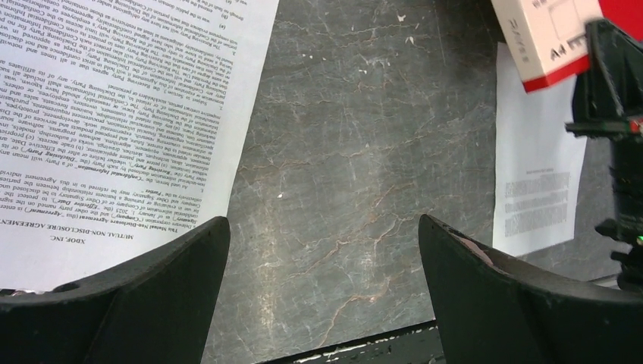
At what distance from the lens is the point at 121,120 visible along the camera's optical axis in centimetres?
23.8

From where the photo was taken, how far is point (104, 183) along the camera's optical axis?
23.4 cm

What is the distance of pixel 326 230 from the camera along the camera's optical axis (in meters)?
0.328

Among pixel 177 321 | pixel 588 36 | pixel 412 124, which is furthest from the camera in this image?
pixel 412 124

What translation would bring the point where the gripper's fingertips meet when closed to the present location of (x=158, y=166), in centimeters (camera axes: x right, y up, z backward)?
(-12.7, 3.1, -10.1)

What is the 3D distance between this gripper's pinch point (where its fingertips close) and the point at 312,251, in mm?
181

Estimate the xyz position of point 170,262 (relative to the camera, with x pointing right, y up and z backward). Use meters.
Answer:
(-0.044, -0.022, -0.093)

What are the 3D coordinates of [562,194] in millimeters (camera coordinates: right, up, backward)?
(376, -18, -518)

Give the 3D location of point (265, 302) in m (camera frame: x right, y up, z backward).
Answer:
(-0.058, -0.112, -0.305)

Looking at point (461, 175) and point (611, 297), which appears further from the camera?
point (461, 175)

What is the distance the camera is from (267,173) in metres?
0.295

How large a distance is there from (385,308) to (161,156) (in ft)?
0.926

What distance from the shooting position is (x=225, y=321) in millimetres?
290

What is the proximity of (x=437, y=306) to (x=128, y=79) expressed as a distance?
0.252 meters

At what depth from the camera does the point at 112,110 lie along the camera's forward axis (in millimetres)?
235

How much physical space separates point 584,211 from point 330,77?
0.527 meters

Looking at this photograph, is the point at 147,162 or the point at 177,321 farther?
the point at 147,162

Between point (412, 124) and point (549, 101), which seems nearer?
point (412, 124)

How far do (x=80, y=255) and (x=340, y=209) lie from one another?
216 mm

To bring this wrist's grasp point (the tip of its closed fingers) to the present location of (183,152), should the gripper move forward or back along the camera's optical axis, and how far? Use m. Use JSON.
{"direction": "forward", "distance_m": 0.109}

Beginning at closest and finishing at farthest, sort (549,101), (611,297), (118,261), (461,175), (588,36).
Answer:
(611,297) → (118,261) → (588,36) → (461,175) → (549,101)

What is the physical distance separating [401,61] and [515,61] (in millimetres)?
111

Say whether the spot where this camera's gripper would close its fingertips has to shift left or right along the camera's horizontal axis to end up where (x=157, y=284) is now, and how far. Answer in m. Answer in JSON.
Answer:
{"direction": "left", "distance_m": 0.042}

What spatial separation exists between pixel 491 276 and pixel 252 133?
239 mm

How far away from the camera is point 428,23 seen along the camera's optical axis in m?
0.362

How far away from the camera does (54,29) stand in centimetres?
21.7

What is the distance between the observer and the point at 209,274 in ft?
0.399
